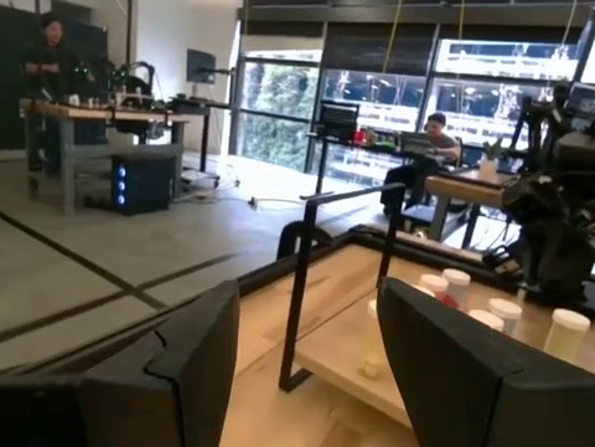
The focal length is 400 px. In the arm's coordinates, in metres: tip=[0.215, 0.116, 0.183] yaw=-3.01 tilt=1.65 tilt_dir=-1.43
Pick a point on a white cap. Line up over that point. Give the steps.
White cap: at (568, 318)
Going straight down, the gripper lands: below the picture
Offset right in the picture ~ 0.263 m
Offset up in the picture ~ 0.212 m
Picture right, in the arm's axes = (cos(yaw), sin(yaw)) = (cos(-3.01), sin(-3.01)) = (-0.991, -0.131)
Picture up, in the arm's axes = (-sin(yaw), cos(yaw)) = (0.131, -0.991)
Move = offset right * picture right + offset up * picture up = 0.263 * (-0.991, -0.131) + 0.212 * (0.131, -0.991) = (-0.233, -0.245) m
Goal = tip + move = (0.215, 0.116) + (-0.233, -0.245) = (-0.018, -0.129) m
Distance to move = sqrt((-0.233)**2 + (-0.245)**2) = 0.338 m
Lined up before moving (within 0.02 m)? 0.338 >= 0.02, so no
